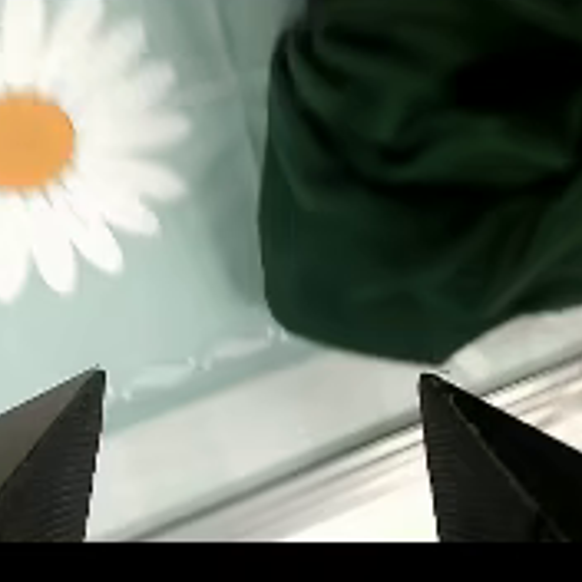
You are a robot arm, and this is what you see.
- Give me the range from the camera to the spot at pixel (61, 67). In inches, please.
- 11 inches
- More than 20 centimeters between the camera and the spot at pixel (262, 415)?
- yep
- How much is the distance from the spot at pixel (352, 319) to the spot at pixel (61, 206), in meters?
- 0.12 meters
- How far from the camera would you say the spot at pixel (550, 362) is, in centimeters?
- 41 centimeters
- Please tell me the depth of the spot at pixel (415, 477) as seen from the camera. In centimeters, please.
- 40 centimeters
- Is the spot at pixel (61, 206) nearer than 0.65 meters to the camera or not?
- yep
